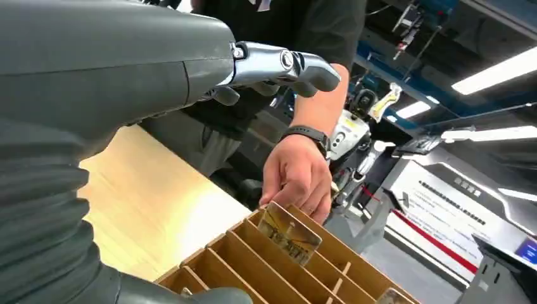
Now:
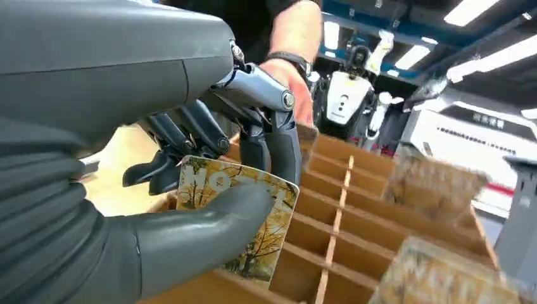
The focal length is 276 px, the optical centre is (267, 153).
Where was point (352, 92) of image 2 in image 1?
[350, 131]
